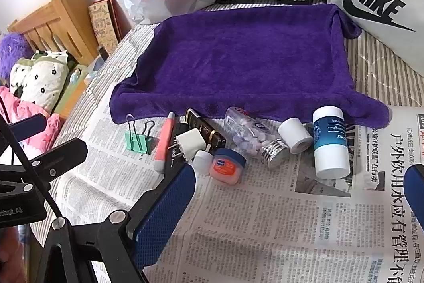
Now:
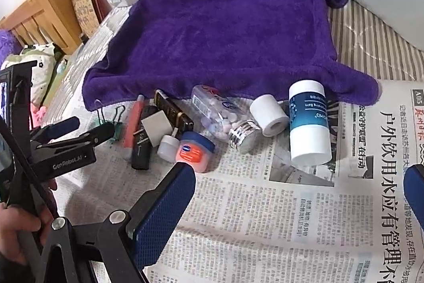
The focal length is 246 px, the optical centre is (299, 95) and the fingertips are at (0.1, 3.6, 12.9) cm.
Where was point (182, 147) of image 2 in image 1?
[216, 161]
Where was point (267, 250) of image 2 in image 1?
[294, 250]
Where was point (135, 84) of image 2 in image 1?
[166, 102]
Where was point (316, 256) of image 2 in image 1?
[337, 255]
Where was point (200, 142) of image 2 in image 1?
[233, 157]
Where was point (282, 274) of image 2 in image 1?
[306, 272]
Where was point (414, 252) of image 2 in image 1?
[419, 252]
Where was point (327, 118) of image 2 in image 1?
[346, 139]
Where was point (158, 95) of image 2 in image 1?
[191, 113]
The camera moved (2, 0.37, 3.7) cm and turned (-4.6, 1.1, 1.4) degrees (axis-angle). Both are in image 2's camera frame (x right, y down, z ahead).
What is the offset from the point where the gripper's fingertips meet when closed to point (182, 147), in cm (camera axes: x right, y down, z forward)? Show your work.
In image 1: (216, 161)
Lens distortion: too large to triangulate
Depth ≈ 21.5 cm
Right of the camera ≈ -11.4 cm
Down from the camera ≈ 5.0 cm
From the fingertips = (right, down, depth) - fingertips = (-11.4, 5.0, 21.5) - (0.1, 3.6, 12.9) = (-11.5, 1.4, 8.6) cm
Between the fingers? no
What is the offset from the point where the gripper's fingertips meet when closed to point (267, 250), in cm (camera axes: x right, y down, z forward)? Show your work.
In image 1: (294, 250)
Lens distortion: too large to triangulate
Depth ≈ 16.4 cm
Right of the camera ≈ -2.5 cm
Down from the camera ≈ 12.1 cm
From the fingertips = (right, down, depth) - fingertips = (-2.5, 12.1, 16.4) - (0.1, 3.6, 12.9) = (-2.6, 8.5, 3.5) cm
Between the fingers? no
